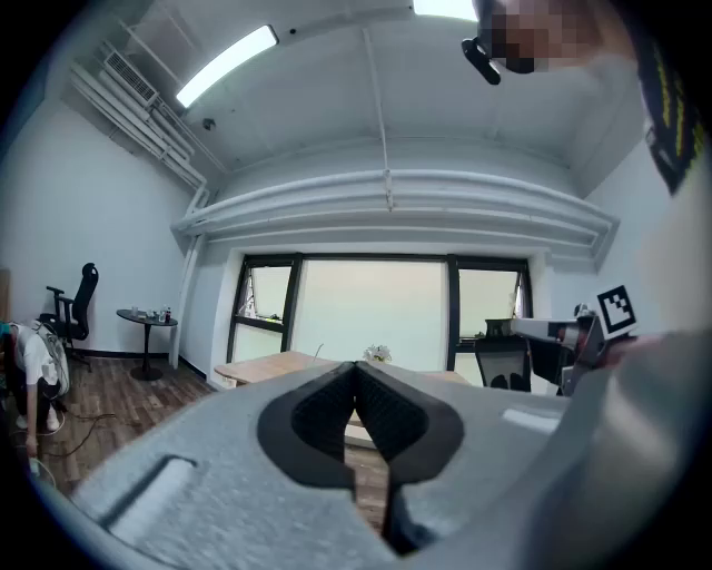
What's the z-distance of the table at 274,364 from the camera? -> 958mm
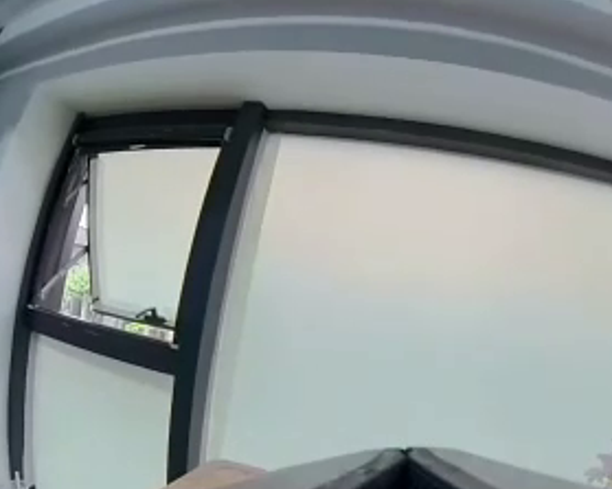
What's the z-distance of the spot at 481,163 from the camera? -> 1040mm
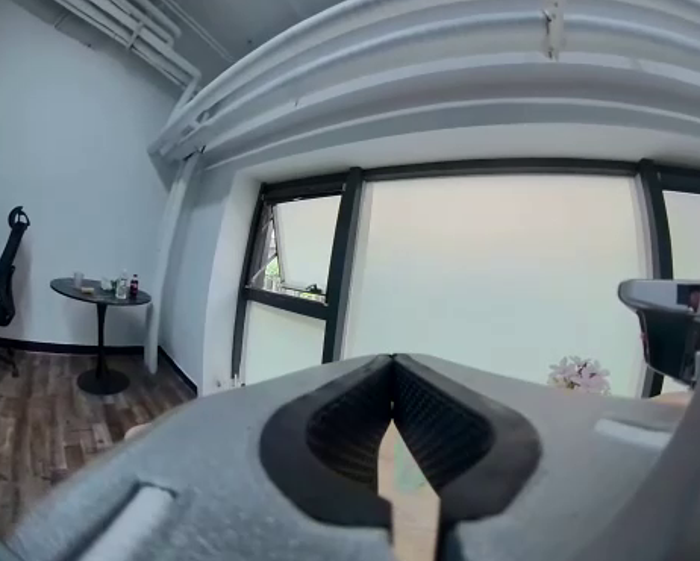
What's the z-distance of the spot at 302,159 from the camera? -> 1314mm
